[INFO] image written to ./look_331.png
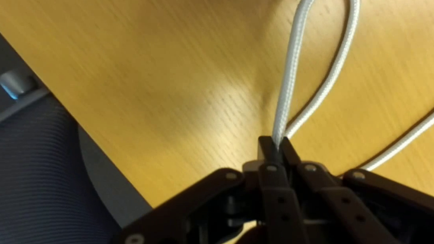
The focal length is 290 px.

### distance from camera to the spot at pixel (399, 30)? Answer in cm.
19.0 cm.

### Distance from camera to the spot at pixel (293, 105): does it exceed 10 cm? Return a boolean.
True

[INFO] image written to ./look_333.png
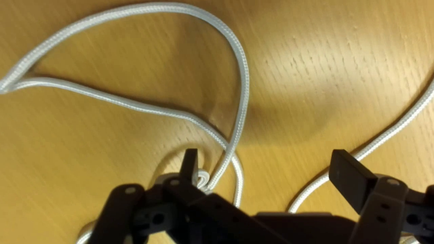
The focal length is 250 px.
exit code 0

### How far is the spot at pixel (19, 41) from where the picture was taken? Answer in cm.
17.6 cm.

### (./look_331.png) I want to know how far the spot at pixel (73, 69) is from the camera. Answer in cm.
21.9 cm.

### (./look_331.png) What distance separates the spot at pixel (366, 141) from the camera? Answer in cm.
22.8 cm.

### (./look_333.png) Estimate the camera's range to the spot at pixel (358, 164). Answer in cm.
13.3 cm.

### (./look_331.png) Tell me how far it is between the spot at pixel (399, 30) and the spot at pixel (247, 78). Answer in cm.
10.5 cm.

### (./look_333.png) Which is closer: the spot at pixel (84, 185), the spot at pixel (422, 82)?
The spot at pixel (422, 82).

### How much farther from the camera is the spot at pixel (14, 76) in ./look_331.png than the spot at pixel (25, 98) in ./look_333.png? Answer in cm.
3.9 cm.

